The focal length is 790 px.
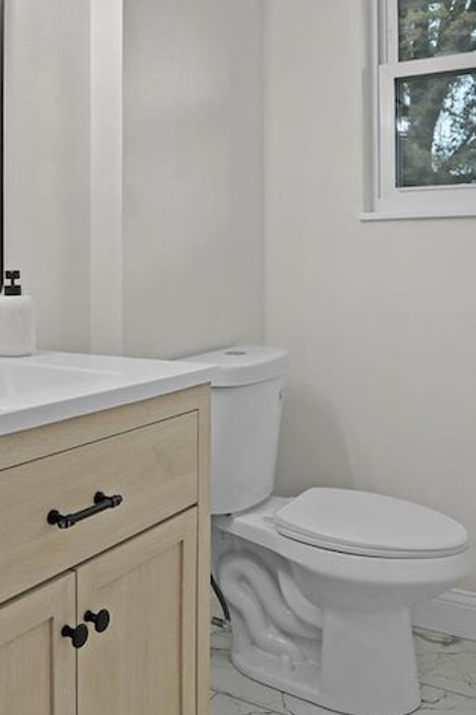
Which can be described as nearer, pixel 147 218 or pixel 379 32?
pixel 147 218

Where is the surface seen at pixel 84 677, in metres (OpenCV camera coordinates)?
(-0.23, 0.46, 1.20)

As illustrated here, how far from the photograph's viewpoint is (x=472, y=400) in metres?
2.48

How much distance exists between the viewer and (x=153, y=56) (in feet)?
6.74

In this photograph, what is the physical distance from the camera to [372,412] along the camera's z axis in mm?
2635

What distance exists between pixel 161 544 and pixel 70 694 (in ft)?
0.92

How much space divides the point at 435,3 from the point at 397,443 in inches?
55.1

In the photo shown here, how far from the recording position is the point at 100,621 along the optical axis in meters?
1.21

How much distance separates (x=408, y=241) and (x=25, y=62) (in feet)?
4.32

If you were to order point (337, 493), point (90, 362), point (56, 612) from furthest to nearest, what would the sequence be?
point (337, 493), point (90, 362), point (56, 612)

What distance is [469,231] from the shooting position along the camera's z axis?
7.97 ft

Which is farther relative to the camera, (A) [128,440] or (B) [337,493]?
(B) [337,493]

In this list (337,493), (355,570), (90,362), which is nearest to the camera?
(90,362)

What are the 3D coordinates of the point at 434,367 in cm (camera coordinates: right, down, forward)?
(60, 2, 253)

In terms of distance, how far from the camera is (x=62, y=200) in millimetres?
1912

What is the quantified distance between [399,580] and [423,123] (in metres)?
1.41

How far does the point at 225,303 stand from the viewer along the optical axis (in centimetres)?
250

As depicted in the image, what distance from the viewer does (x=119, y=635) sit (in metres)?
1.28

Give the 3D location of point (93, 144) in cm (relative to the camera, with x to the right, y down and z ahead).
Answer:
(-38, -55, 199)

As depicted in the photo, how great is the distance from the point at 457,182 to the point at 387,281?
0.37 meters

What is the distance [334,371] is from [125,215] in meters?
1.00

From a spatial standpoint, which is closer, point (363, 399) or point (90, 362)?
point (90, 362)

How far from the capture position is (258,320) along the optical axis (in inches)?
108
